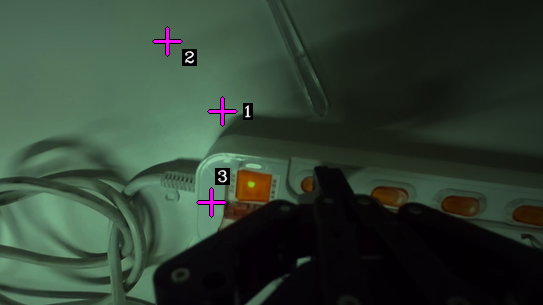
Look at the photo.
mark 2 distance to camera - 0.196 m
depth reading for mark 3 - 0.192 m
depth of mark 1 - 0.210 m
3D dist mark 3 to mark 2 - 0.105 m
